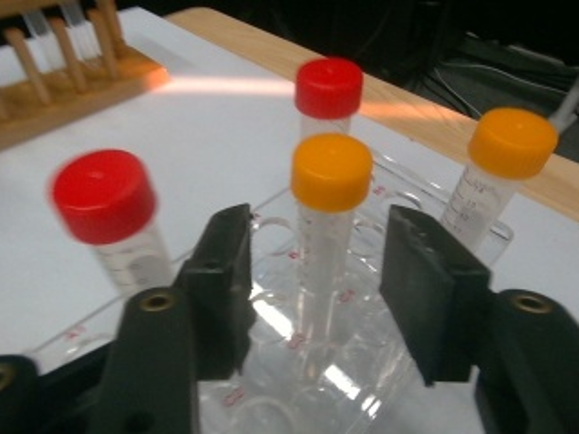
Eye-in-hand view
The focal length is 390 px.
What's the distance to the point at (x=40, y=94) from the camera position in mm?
297 millimeters
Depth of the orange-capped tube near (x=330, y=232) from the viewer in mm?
110 millimeters
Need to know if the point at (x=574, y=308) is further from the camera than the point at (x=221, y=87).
No
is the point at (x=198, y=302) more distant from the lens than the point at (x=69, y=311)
No
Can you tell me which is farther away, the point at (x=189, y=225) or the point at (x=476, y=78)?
The point at (x=476, y=78)
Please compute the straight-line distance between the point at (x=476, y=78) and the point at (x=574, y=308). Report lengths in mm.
1716 millimeters
